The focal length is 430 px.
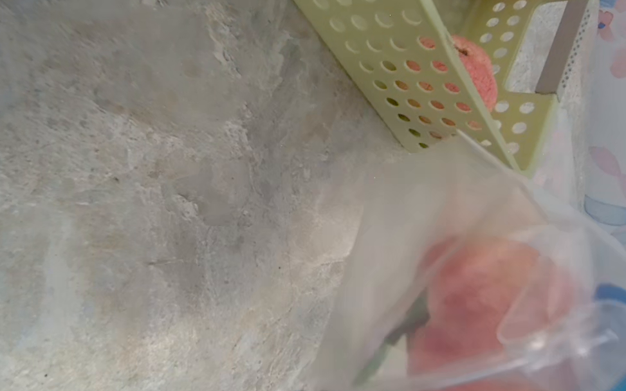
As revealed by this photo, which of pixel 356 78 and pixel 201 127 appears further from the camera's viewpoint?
pixel 356 78

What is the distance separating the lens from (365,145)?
0.908ft

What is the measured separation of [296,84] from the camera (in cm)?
23.1

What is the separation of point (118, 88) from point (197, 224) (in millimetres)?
67

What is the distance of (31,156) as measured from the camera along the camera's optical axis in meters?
0.15

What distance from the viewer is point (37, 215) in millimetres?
160

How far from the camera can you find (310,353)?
0.27 metres

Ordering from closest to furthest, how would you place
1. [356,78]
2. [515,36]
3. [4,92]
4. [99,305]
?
[4,92] → [99,305] → [356,78] → [515,36]

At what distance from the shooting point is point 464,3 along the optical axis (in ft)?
1.07

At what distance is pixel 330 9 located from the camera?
208mm

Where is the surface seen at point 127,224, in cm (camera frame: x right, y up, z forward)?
(-7.8, -1.1, 18.3)

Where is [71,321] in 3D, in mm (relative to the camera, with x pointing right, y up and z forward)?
(-96, -46, 175)

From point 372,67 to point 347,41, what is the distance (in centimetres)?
2.0

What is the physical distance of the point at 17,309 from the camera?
16.1 centimetres

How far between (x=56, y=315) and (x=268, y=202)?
0.10 m

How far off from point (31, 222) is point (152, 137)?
5.3 centimetres

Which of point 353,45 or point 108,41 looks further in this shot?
point 353,45

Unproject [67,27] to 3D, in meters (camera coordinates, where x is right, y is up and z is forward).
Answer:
(-0.091, 0.058, 0.156)

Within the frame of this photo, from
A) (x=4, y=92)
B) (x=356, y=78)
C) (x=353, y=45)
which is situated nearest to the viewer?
(x=4, y=92)

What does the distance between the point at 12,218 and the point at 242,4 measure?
128mm

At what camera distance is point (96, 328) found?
0.18 metres

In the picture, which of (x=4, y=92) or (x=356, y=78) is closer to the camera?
(x=4, y=92)

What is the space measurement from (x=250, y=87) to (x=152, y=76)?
0.161 feet
